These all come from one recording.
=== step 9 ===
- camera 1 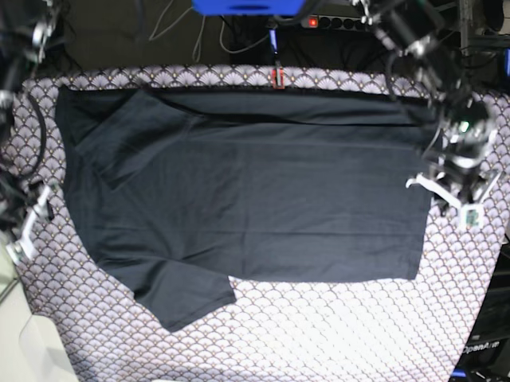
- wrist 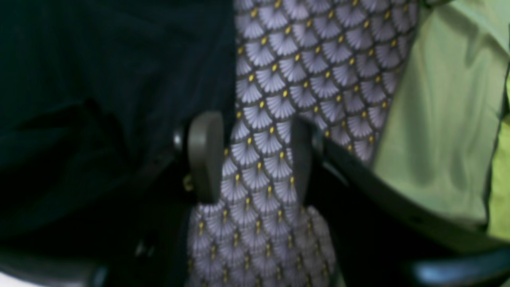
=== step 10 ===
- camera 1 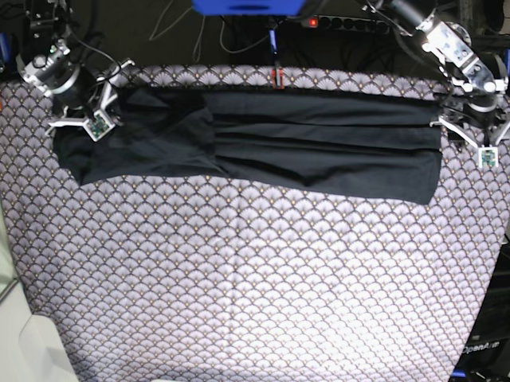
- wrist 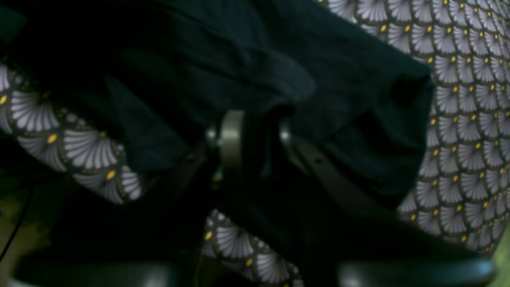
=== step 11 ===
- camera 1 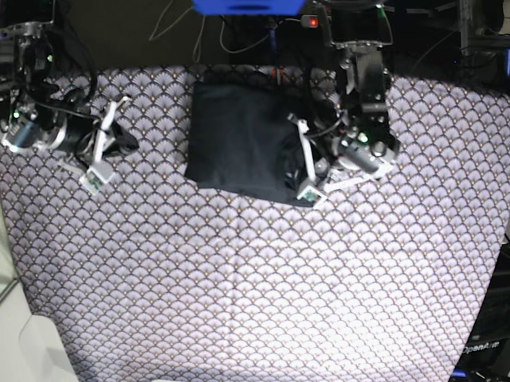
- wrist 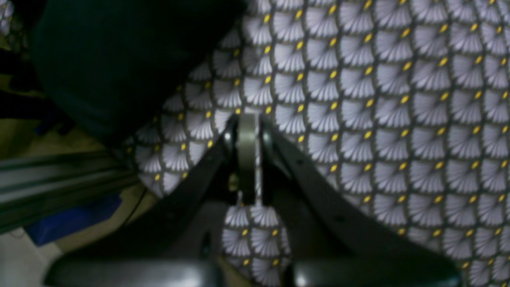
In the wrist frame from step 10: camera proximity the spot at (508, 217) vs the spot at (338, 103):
spot at (338, 103)
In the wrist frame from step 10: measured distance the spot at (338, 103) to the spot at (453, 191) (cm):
16.8
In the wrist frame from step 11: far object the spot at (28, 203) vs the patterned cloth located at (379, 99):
spot at (28, 203)
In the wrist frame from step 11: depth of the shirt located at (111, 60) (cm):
16.6
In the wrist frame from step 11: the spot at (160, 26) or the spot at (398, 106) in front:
spot at (160, 26)
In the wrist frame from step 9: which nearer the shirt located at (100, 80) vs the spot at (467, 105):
shirt located at (100, 80)
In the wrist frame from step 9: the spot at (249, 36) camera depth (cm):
22.0
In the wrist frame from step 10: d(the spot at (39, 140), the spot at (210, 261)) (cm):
13.5
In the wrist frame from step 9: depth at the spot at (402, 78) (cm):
24.6
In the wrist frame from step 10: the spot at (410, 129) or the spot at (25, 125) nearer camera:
spot at (25, 125)
